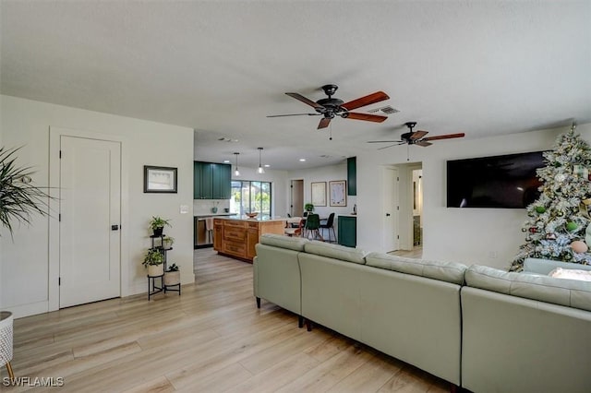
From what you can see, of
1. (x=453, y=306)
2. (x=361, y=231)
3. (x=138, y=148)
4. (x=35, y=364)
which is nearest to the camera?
(x=453, y=306)

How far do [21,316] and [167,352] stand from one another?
203 centimetres

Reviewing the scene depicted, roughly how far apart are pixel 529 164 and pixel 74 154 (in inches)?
255

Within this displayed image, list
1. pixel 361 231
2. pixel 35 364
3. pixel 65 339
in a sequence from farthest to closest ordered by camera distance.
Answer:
pixel 361 231, pixel 65 339, pixel 35 364

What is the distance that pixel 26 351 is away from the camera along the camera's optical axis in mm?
2412

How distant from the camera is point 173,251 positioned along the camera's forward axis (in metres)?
4.19

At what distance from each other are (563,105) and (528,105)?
42cm

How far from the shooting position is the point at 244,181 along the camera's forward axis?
952 cm

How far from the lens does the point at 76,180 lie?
135 inches

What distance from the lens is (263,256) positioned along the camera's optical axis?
3.27m

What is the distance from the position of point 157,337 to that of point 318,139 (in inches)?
154

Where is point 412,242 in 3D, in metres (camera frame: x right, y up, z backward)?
(2.92, -1.14, -7.09)

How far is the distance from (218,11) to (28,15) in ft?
3.82

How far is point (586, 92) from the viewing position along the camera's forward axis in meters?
2.96

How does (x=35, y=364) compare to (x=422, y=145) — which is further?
(x=422, y=145)

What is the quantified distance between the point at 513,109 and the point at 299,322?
3579mm

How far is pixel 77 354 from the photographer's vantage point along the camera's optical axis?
2367 millimetres

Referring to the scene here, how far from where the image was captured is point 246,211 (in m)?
9.62

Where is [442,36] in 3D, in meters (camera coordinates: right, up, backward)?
(1.00, 1.09, -1.93)

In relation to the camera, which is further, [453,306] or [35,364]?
[35,364]

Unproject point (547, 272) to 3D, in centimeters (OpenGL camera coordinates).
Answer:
(243, -74, -273)

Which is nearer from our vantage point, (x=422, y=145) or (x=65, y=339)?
(x=65, y=339)

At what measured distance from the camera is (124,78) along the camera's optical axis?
2592 mm
